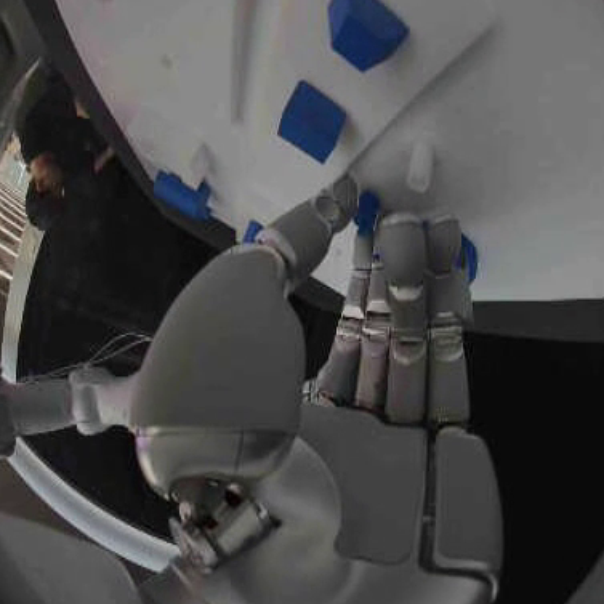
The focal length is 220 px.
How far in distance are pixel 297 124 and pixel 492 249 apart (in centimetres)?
12.6

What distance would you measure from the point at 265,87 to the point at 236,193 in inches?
4.86

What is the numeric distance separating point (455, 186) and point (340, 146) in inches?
2.27

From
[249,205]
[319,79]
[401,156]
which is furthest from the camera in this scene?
[249,205]

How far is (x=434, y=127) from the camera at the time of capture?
6.4 centimetres

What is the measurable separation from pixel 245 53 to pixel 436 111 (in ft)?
0.26

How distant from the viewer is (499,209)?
7.7 cm

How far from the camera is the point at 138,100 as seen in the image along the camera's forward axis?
0.362 feet

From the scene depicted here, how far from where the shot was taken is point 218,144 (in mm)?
134

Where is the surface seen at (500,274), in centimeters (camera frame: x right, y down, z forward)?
(13.8, -1.2, 11.4)

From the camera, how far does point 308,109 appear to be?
6.4cm

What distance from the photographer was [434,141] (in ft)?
0.23

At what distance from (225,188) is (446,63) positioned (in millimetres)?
199

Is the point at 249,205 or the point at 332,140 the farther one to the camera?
the point at 249,205

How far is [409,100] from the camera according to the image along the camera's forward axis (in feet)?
0.17

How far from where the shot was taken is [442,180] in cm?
8.3

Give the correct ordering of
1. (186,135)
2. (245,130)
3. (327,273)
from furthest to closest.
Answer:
(327,273) > (186,135) > (245,130)

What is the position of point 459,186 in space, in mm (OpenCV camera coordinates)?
(74, -42, 81)

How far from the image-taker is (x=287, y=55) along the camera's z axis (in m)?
0.06

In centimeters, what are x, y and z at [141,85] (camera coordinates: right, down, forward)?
(-10.8, -11.1, 9.4)

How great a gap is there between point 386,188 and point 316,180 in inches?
1.62

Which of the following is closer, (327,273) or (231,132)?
(231,132)

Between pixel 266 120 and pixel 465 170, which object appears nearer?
pixel 465 170
